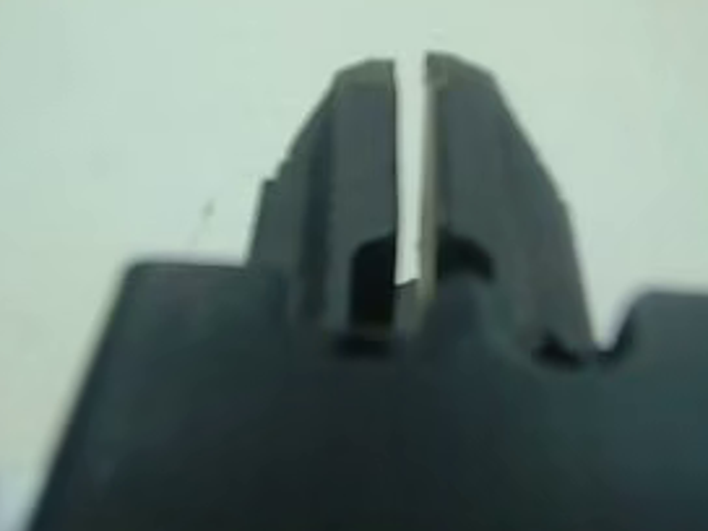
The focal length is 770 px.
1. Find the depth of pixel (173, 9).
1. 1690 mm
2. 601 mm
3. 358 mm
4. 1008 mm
3. 358 mm
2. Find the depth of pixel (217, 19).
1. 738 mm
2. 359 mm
2. 359 mm
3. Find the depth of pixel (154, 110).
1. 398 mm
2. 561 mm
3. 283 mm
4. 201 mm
3. 283 mm
